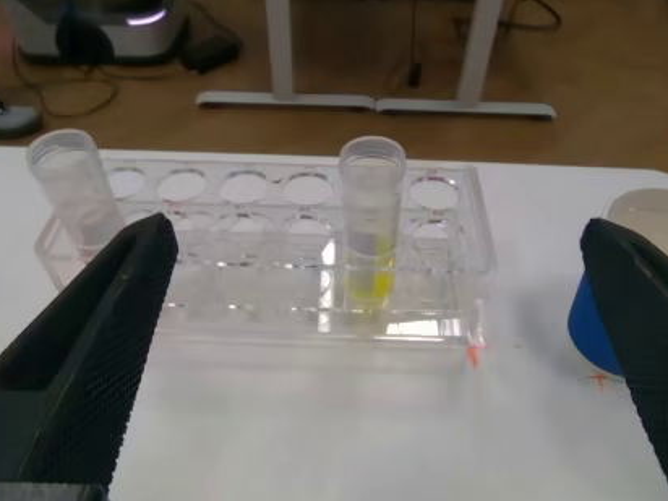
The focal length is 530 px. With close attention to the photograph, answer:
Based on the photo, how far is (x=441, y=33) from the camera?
216.5 centimetres

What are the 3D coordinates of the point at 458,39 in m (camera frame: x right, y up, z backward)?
(0.501, 0.850, -2.122)

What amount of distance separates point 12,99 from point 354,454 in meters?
1.989

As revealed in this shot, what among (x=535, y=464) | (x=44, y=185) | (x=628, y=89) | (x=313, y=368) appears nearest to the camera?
(x=44, y=185)

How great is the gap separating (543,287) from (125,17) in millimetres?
1928

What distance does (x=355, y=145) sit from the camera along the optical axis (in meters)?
0.247

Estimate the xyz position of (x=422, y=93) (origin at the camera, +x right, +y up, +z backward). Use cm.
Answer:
(31.1, 55.1, -184.8)

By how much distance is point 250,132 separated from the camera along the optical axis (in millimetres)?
1676

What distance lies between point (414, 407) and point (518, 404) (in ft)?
0.190

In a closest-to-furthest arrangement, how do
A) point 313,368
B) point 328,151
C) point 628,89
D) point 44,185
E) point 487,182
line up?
point 44,185, point 313,368, point 487,182, point 328,151, point 628,89

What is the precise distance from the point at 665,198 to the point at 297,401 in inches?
8.81

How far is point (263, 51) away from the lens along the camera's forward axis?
203.4 centimetres

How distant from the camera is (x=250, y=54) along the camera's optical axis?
2013 mm

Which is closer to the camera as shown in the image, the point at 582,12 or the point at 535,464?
the point at 535,464

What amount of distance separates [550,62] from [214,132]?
1.286 m

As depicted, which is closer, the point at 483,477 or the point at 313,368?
the point at 483,477

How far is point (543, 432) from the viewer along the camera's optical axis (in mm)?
278

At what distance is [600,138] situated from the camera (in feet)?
5.484

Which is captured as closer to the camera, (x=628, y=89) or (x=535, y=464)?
(x=535, y=464)

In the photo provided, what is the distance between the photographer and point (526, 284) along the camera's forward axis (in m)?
0.346

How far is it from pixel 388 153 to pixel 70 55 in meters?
2.033

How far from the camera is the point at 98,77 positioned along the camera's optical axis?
74.84 inches

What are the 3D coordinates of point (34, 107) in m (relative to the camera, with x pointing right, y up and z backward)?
(-0.999, 0.477, -1.763)
